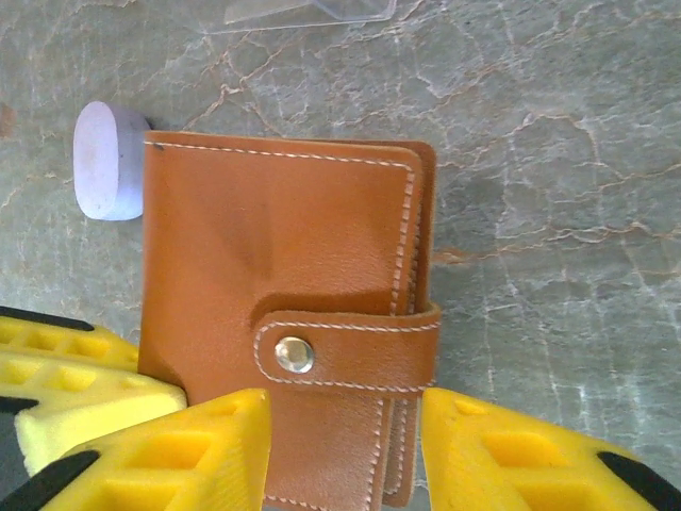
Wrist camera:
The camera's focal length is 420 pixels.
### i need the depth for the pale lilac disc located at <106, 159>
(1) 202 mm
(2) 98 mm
(1) 202 mm

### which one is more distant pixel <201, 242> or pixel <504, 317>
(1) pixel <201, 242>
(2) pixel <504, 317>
(2) pixel <504, 317>

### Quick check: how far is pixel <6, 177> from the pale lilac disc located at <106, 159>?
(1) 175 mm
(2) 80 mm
(1) 175 mm

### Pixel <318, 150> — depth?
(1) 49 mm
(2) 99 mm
(2) 99 mm

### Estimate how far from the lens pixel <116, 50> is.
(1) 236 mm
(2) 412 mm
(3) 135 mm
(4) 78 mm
(1) 236 mm

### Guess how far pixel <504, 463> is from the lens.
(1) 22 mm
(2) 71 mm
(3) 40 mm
(2) 71 mm

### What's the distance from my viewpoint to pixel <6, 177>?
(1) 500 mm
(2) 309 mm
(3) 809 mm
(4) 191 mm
(2) 309 mm

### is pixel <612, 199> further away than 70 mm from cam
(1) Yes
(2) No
(1) Yes

